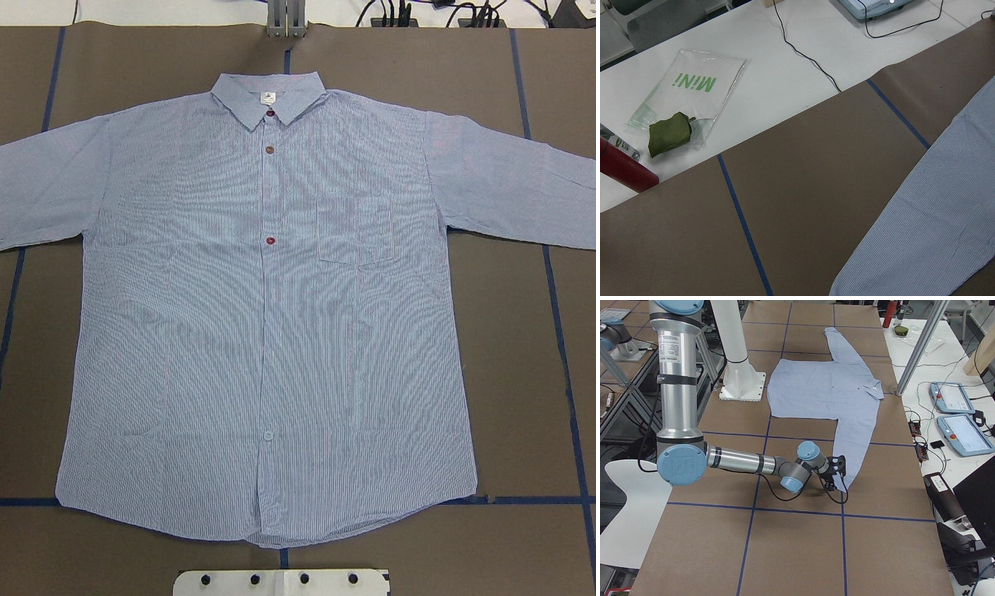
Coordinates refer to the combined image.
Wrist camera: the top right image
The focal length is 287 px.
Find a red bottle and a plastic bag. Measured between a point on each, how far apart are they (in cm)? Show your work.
Red bottle: pixel (621, 169), depth ≈ 67.3 cm
Plastic bag: pixel (686, 99), depth ≈ 93.2 cm
Difference across the image ≈ 21.7 cm
Depth difference = 93.2 − 67.3 = 25.9 cm
Distance = √(difference across the image² + depth difference²) = √(21.7² + 25.9²) = 33.8 cm
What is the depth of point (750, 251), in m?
0.548
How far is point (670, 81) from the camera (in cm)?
99.1
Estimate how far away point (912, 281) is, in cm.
47.3
